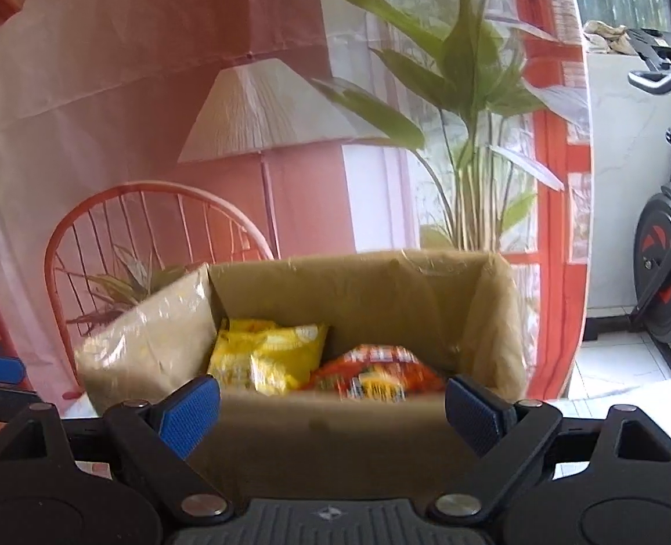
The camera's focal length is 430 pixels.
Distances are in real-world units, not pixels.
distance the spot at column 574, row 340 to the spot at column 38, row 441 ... 78.1 centimeters
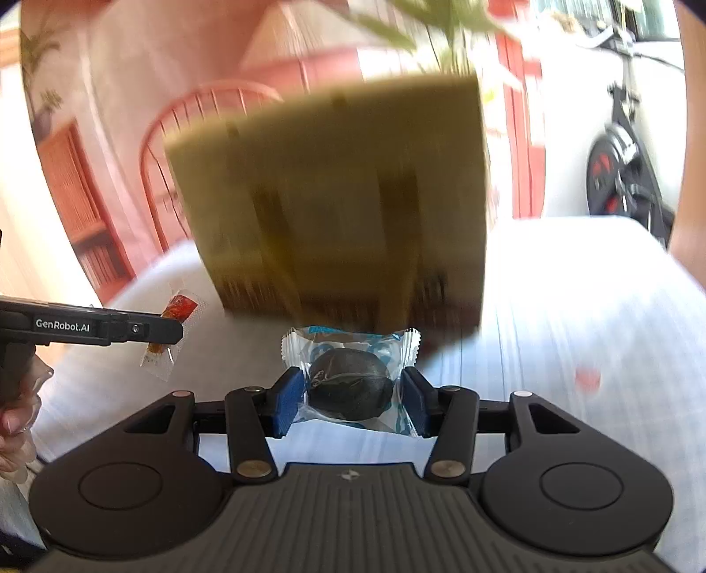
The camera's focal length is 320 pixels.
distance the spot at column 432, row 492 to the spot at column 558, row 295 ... 32.2 centimeters
